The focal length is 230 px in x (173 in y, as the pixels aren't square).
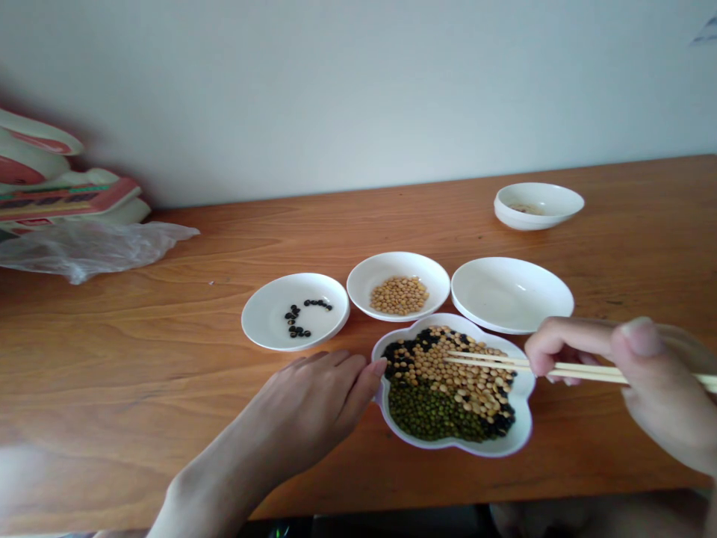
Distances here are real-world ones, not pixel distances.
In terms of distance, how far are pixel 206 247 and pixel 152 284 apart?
0.11 m

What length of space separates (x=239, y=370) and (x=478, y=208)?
50.1 centimetres

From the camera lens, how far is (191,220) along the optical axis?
1.697 feet

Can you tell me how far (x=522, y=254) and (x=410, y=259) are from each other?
185 millimetres

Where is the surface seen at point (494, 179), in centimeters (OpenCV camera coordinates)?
(31.5, -27.3, 51.5)

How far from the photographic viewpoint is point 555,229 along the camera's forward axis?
1.188ft

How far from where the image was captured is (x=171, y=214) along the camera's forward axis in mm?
556

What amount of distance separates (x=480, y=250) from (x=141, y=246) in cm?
56.0

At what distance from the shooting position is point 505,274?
262 mm

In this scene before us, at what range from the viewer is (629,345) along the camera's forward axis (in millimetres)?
89

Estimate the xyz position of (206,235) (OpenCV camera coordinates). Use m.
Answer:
(-0.291, -0.085, 0.469)

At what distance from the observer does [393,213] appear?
44.6 centimetres

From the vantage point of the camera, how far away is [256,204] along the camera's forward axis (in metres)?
0.54

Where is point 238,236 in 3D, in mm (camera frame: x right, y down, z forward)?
(-223, -80, 452)

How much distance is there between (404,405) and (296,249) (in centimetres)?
32.3

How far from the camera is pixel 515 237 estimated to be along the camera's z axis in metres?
0.36

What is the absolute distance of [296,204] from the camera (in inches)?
20.34

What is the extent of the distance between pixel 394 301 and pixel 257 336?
16.5cm
